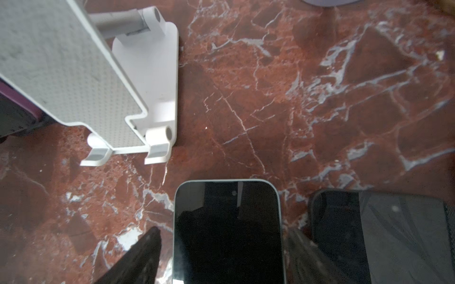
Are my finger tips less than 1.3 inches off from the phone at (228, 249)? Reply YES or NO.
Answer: YES
